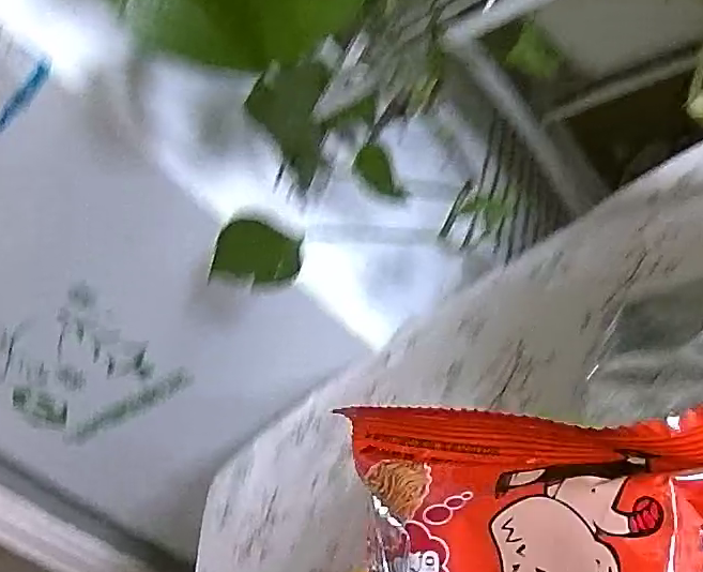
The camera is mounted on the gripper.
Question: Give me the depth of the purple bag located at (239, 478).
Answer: Not in the image

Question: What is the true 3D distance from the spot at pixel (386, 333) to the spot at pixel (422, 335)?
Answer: ~0.029 metres

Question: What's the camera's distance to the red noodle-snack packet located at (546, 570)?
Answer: ~0.112 metres

